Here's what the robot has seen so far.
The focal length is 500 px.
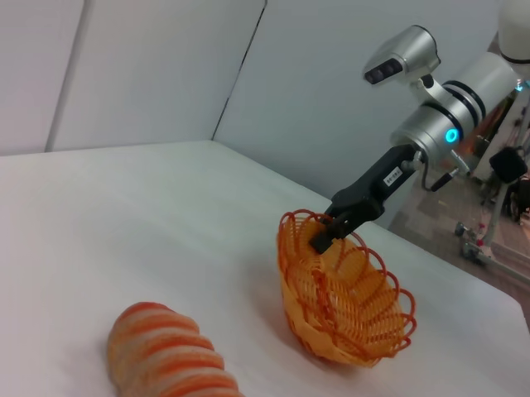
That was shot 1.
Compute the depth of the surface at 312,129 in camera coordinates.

885 millimeters

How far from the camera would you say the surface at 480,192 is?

5432 millimeters

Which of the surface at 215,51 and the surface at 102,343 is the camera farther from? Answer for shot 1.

The surface at 215,51

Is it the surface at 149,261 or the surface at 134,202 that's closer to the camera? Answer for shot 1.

The surface at 149,261

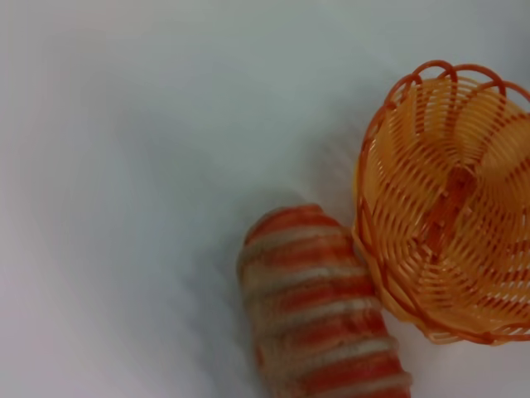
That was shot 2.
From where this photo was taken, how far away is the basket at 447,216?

282 millimeters

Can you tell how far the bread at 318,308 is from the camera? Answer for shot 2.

210 millimeters

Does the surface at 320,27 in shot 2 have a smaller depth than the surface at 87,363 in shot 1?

No

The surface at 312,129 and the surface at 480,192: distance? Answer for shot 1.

5082 millimeters

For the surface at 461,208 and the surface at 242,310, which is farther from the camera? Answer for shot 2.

The surface at 461,208

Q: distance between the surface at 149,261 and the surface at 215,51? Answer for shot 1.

440 millimeters

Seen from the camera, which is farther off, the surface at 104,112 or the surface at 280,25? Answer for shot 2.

The surface at 280,25

